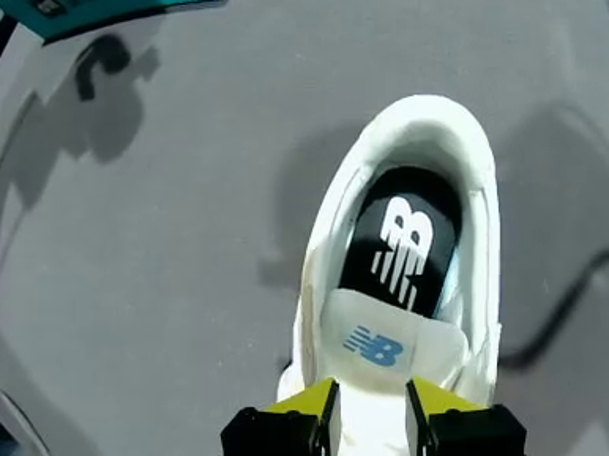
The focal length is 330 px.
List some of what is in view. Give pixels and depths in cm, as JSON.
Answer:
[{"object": "white logo", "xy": [401, 248], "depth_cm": 17.3}]

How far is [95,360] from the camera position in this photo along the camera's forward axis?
26.4 cm

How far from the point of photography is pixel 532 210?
0.20 metres

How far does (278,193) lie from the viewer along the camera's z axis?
237 mm

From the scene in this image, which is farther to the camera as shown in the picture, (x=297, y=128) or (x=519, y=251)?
(x=297, y=128)

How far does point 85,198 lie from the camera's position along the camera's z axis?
28.1 cm

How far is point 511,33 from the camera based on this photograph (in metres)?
0.21

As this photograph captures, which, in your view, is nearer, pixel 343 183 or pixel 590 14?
pixel 343 183

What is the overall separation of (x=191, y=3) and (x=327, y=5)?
0.487 ft

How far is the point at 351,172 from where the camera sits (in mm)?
143

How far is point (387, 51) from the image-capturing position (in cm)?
23.1

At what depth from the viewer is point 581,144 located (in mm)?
191

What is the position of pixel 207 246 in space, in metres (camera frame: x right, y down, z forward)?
(-0.074, 0.013, 0.245)

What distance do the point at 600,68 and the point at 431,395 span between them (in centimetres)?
32.1

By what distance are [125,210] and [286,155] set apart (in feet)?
0.50

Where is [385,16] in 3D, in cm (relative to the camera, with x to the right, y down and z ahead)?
(5.8, -17.9, 23.5)

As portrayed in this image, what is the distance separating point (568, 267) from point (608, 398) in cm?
12.8
